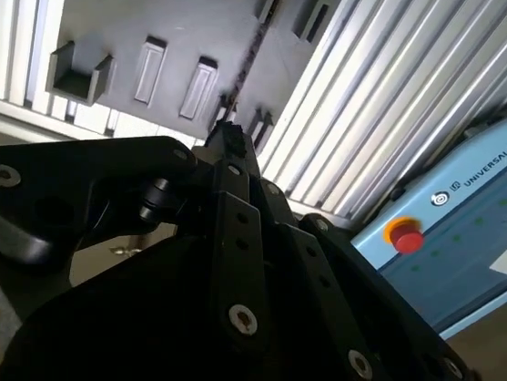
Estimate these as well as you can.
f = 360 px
For my lab report, what is the width of the round red button near (406, 237) (inches)? Digits only.
Answer:
1.1
What's the camera depth reading for the round red button near (406, 237) (inches)? Digits only.
Answer:
13.7
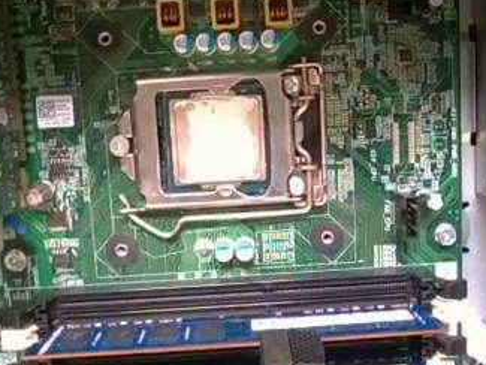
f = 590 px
For my lab report, what is the width of the CPU socket near (229, 147) (inches)? Digits only.
Answer:
2.0
What's the camera depth reading for the CPU socket near (229, 147) (inches)? Digits only.
Answer:
8.2
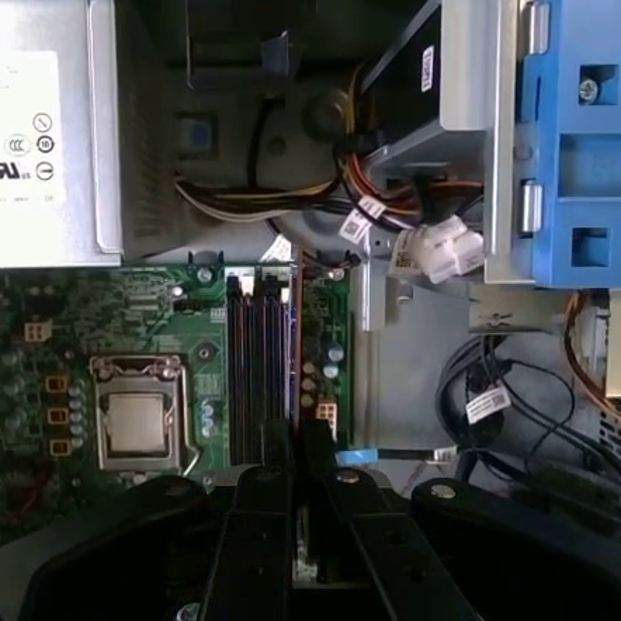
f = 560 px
For my lab report, what is the width of the processor socket near (144, 420) (inches)? Digits only.
Answer:
2.0
What's the camera depth reading for the processor socket near (144, 420) (inches)? Digits only.
Answer:
12.2
